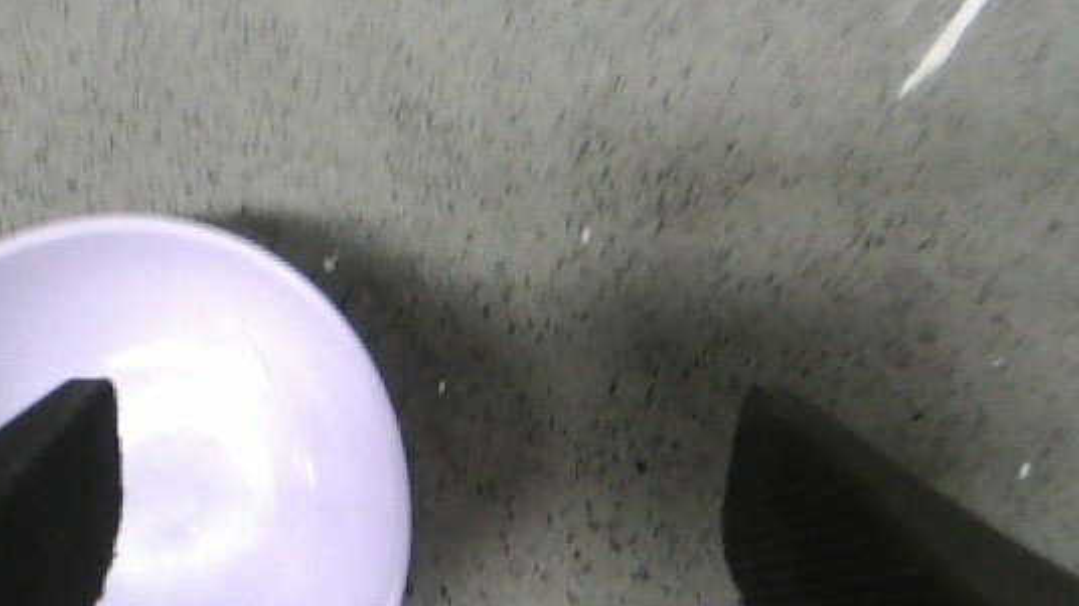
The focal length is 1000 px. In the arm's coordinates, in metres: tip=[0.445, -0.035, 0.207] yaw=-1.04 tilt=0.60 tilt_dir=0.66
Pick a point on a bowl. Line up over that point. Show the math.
Bowl: pixel (254, 590)
Where the gripper would land: (471, 449)
Offset right in the image ≈ -0.054 m
Offset up in the image ≈ -0.034 m
Image right, in the arm's axes = (cos(yaw), sin(yaw)) = (cos(-1.04), sin(-1.04)) = (0.506, -0.862)
Image up, in the arm's axes = (-sin(yaw), cos(yaw)) = (0.862, 0.506)
Move = offset right · image right + offset up · image up = -0.054 · (0.506, -0.862) + (-0.034) · (0.862, 0.506) = (-0.057, 0.029) m
Target = tip + move = (0.445, -0.035) + (-0.057, 0.029) = (0.388, -0.006) m
Distance to move = √((-0.057)² + 0.029²) = 0.064 m
Already lined up (within 0.02 m)? 0.064 ≥ 0.02, so no
